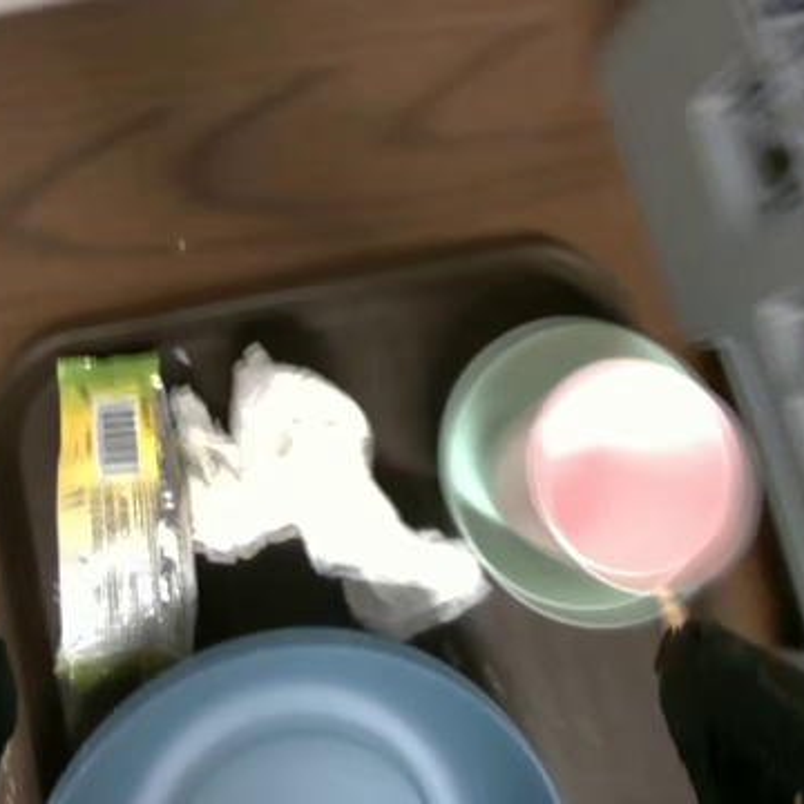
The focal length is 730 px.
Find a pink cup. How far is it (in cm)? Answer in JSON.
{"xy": [644, 492], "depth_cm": 25.0}
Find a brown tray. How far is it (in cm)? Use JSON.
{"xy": [389, 327], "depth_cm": 34.3}
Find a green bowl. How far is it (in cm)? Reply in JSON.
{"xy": [510, 378], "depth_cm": 29.7}
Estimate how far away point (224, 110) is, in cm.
35.4
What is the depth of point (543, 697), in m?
0.322
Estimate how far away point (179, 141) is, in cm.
35.0
